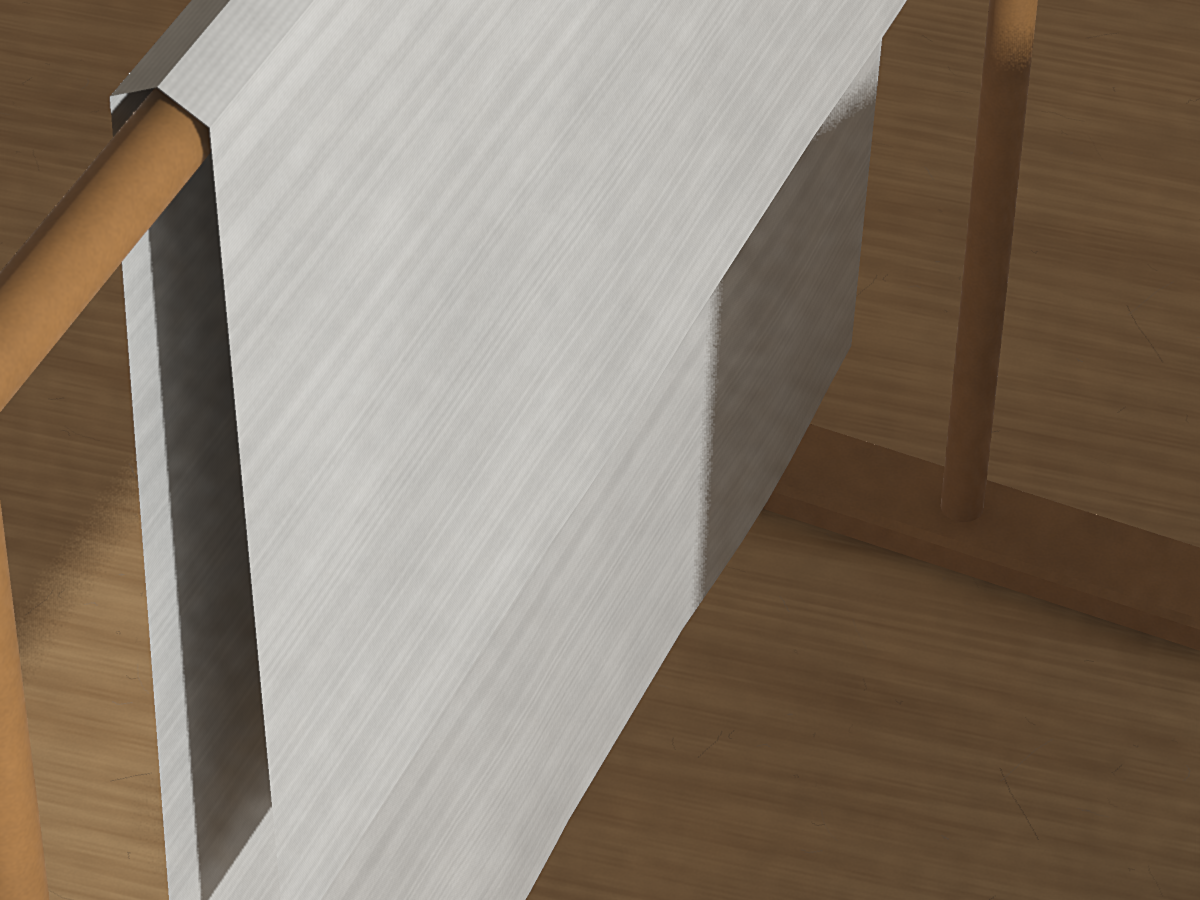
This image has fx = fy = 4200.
the spot at [411, 352] observed depth ... 693mm.
est. distance the spot at [411, 352] to the spot at [929, 511] ... 500mm.
less depth (the spot at [929, 511] vs the spot at [528, 821]) ... The spot at [528, 821].
the spot at [502, 715] distance from viewpoint ... 875mm.
point-to-point distance the spot at [1132, 555]–the spot at [502, 715] ... 336mm.
the spot at [1127, 564] camera depth ... 1162mm.
